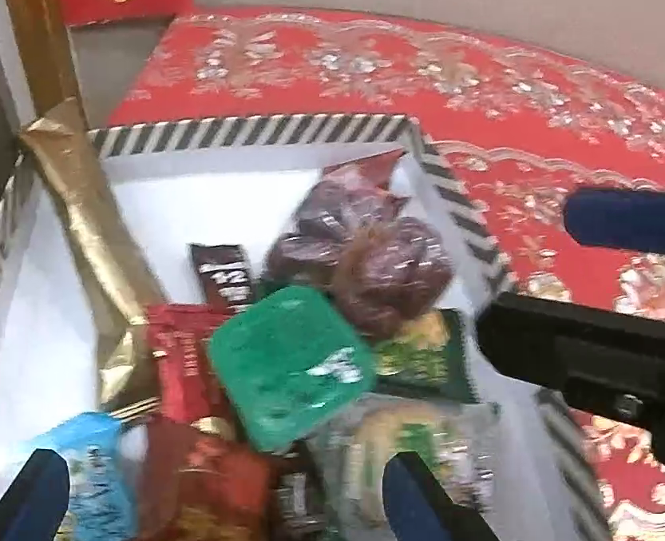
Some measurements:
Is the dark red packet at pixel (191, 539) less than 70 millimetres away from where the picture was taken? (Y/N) N
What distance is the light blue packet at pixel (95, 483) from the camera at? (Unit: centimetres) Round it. 13
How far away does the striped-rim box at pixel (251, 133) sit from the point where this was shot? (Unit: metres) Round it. 0.26
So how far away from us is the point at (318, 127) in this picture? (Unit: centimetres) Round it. 27
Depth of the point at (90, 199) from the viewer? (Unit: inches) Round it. 7
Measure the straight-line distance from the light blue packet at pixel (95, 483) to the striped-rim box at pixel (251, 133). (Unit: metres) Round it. 0.20
